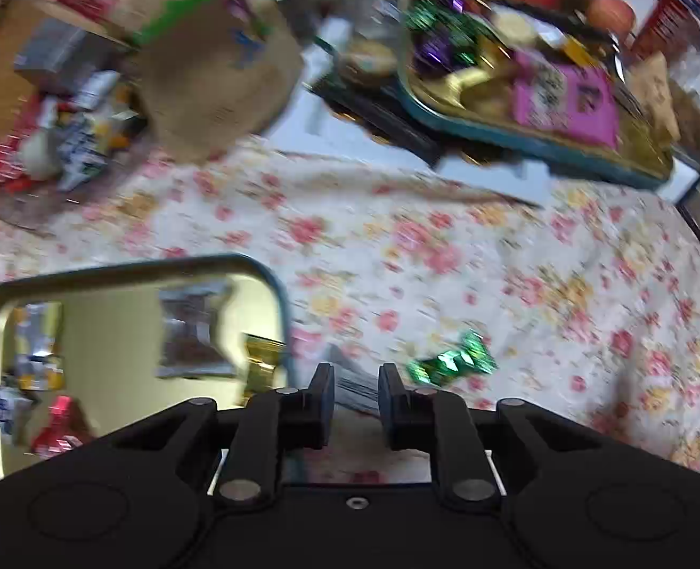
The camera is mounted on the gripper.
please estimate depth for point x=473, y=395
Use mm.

273

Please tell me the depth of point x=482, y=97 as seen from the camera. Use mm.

286

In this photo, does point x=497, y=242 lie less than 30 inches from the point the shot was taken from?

Yes

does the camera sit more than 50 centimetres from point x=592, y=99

No

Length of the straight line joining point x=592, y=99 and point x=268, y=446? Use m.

0.365

